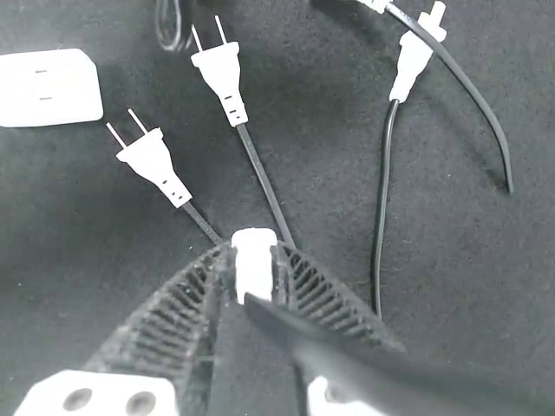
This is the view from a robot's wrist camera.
Camera-to-point at 179,262 range? A rough figure will do. Tell me briefly.
21 centimeters, roughly.

The point at 377,29 — depth? A rough figure will do. Tell me briefly.
The point at 377,29 sits about 21 centimeters away.

What distance is there between the point at 401,318 and the point at 384,82? A rough figure will do. Tell me briefly.
Around 13 centimeters.

